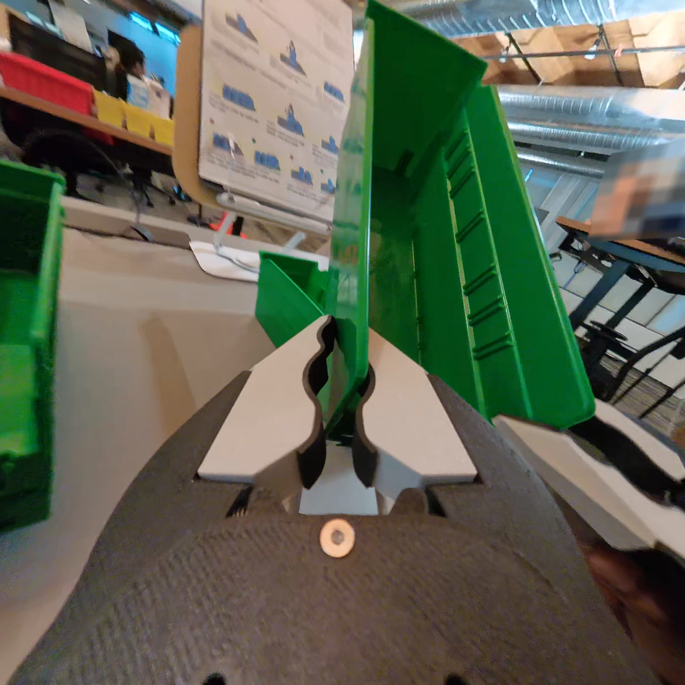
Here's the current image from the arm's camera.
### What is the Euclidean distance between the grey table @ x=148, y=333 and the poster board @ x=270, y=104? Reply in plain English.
Straight-line distance, the grey table @ x=148, y=333 to the poster board @ x=270, y=104: 42.3 cm.

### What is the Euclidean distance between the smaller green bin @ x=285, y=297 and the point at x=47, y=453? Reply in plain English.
Straight-line distance, the smaller green bin @ x=285, y=297 to the point at x=47, y=453: 27.4 cm.

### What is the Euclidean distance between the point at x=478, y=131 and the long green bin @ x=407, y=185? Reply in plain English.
Straight-line distance, the point at x=478, y=131 to the long green bin @ x=407, y=185: 8.1 cm.

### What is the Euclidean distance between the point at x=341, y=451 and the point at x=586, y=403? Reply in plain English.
Straight-line distance, the point at x=341, y=451 to the point at x=586, y=403: 22.3 cm.

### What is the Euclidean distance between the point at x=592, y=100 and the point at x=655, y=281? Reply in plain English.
Straight-line distance, the point at x=592, y=100 to the point at x=655, y=281: 349.5 cm.

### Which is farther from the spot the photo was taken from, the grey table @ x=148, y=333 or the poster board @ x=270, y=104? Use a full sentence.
Seen from the camera, of the grey table @ x=148, y=333 and the poster board @ x=270, y=104 the further one is the poster board.

